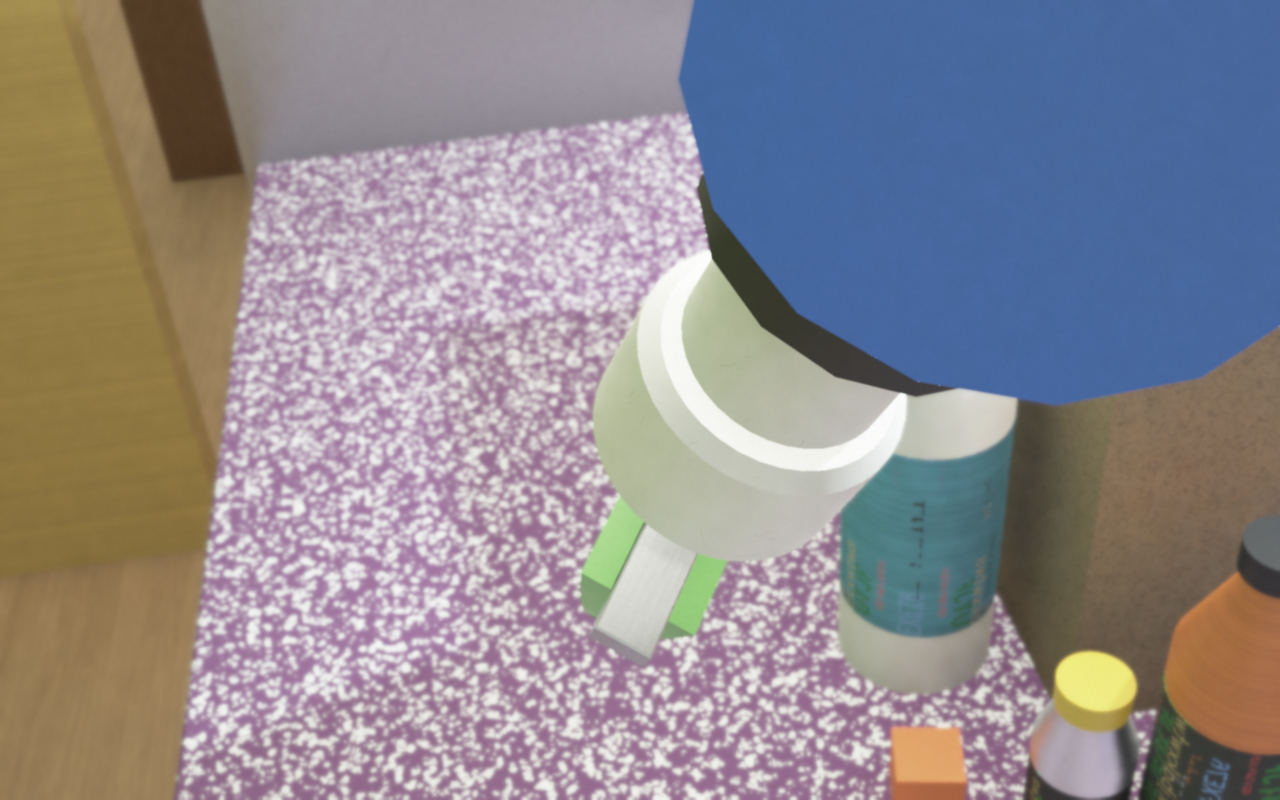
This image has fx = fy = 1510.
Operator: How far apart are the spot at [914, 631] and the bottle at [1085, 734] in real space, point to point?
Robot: Roughly 12.9cm.
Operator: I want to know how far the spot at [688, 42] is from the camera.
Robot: Roughly 20.8cm from the viewpoint.
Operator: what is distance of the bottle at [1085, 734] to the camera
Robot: Close to 59.2cm.
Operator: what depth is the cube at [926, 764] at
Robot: It's roughly 66.7cm from the lens.
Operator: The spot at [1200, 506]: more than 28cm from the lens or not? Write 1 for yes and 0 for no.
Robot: 1
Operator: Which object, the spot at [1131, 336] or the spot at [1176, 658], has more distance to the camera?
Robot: It would be the spot at [1176, 658].
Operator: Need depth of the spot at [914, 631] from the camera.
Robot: About 71.1cm.
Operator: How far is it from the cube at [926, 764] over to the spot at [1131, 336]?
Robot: Roughly 49.0cm in a straight line.
